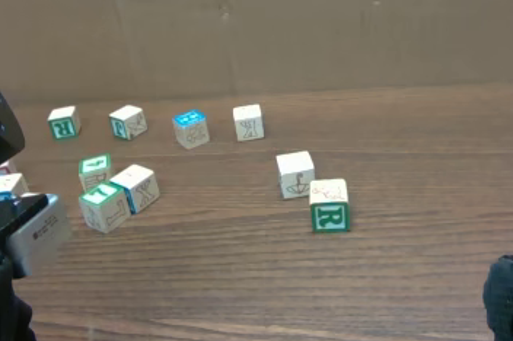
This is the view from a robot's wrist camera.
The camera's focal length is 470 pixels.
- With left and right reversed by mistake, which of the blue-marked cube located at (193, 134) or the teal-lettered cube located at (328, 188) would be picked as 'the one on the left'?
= the teal-lettered cube
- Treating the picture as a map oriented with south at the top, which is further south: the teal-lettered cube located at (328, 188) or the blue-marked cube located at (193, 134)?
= the blue-marked cube
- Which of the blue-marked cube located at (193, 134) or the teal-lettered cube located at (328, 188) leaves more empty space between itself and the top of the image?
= the teal-lettered cube
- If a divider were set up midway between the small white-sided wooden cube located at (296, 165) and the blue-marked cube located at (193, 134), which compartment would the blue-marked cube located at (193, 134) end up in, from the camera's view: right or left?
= left
